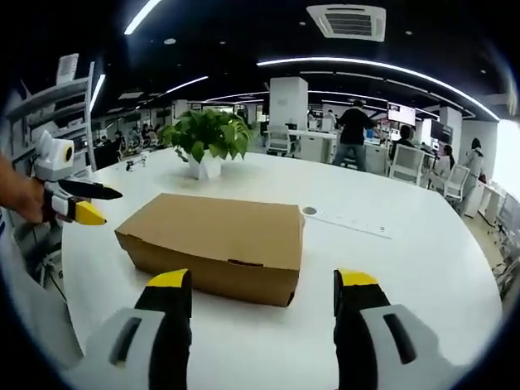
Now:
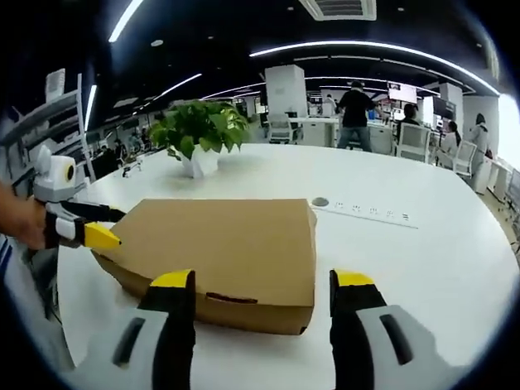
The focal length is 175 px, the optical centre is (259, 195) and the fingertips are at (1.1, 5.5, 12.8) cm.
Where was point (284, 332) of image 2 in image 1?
[274, 302]
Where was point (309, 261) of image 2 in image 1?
[297, 253]
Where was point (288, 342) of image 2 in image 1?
[277, 312]
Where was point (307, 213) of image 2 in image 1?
[298, 215]
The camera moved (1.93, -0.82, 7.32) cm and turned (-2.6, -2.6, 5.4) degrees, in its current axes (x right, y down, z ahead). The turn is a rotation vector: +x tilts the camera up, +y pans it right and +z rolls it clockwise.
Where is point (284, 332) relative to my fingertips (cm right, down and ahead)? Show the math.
Match in image 1: (274, 302)
Lens distortion: too large to triangulate
Estimated depth ≈ 14.0 cm
Right of the camera ≈ 2.6 cm
Down from the camera ≈ 14.3 cm
Offset = (right, down, depth) − fingertips = (2.6, 14.3, 14.0) − (1.1, 5.5, 12.8) = (1.5, 8.8, 1.2) cm
Is that point where the fingertips would close? no
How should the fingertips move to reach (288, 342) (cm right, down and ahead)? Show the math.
Match in image 1: (277, 312)
Lens distortion: too large to triangulate
Estimated depth ≈ 13.8 cm
Right of the camera ≈ 3.1 cm
Down from the camera ≈ 15.9 cm
Offset = (right, down, depth) − fingertips = (3.1, 15.9, 13.8) − (1.1, 5.5, 12.8) = (2.0, 10.4, 1.0) cm
Is that point where the fingertips would close? no
